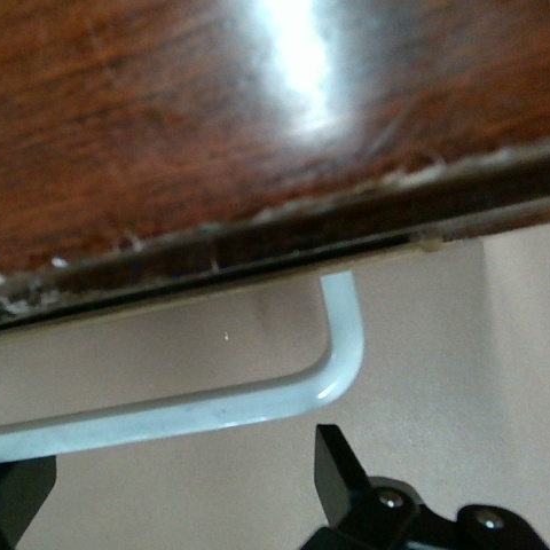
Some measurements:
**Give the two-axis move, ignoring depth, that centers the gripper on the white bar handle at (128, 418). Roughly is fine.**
1 centimetre to the left; 3 centimetres up

